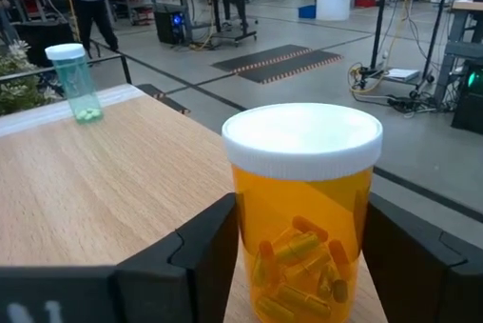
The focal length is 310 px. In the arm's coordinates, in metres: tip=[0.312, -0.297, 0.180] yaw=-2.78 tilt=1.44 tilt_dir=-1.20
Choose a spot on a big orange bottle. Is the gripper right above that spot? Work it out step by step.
Big orange bottle: at (300, 209)
Spot straight below the gripper: (300, 208)
Offset right in the image ≈ -0.002 m
Offset up in the image ≈ -0.020 m
Image right, in the arm's axes = (cos(yaw), sin(yaw)) = (cos(-2.78), sin(-2.78)) = (-0.935, -0.354)
Image up, in the arm's axes = (-sin(yaw), cos(yaw)) = (0.354, -0.935)
Move = offset right * image right + offset up * image up = -0.002 * (-0.935, -0.354) + (-0.020) * (0.354, -0.935) = (-0.005, 0.019) m
New position = tip + move = (0.312, -0.297) + (-0.005, 0.019) = (0.307, -0.278) m
Distance to move = sqrt((-0.005)^2 + 0.019^2) = 0.01965 m
Lined up (within 0.02 m)? 0.01965 < 0.02, so yes
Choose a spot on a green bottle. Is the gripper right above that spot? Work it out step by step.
Green bottle: at (73, 80)
Spot straight below the gripper: (300, 208)
Offset right in the image ≈ -0.175 m
Offset up in the image ≈ 0.165 m
Image right, in the arm's axes = (cos(yaw), sin(yaw)) = (cos(-2.78), sin(-2.78)) = (-0.935, -0.354)
Image up, in the arm's axes = (-sin(yaw), cos(yaw)) = (0.354, -0.935)
Move = offset right * image right + offset up * image up = -0.175 * (-0.935, -0.354) + 0.165 * (0.354, -0.935) = (0.222, -0.092) m
New position = tip + move = (0.312, -0.297) + (0.222, -0.092) = (0.534, -0.389) m
Distance to move = sqrt(0.222^2 + (-0.092)^2) = 0.240 m
Lined up (within 0.02 m)? 0.240 >= 0.02, so no
